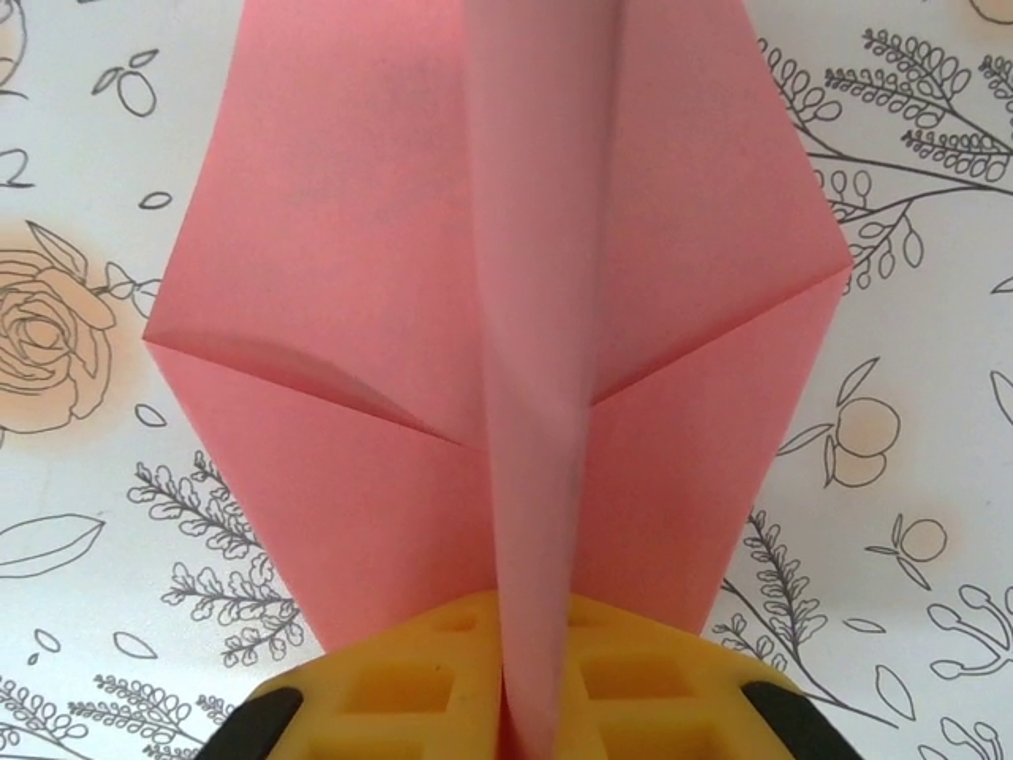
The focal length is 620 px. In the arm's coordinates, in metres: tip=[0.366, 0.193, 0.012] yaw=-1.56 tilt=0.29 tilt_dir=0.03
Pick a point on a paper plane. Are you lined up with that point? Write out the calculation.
Paper plane: at (364, 315)
Going straight down, the gripper lands at: (519, 615)
Offset right in the image ~ -0.020 m
Offset up in the image ~ 0.046 m
Image right, in the arm's axes = (cos(yaw), sin(yaw)) = (cos(-1.56), sin(-1.56)) = (0.011, -1.000)
Image up, in the arm's axes = (-sin(yaw), cos(yaw)) = (1.000, 0.011)
Move = offset right * image right + offset up * image up = -0.020 * (0.011, -1.000) + 0.046 * (1.000, 0.011) = (0.046, 0.021) m
Target = tip + move = (0.366, 0.193) + (0.046, 0.021) = (0.412, 0.214) m
Distance to move = sqrt(0.046**2 + 0.021**2) = 0.051 m
Lined up (within 0.02 m)? 0.051 >= 0.02, so no
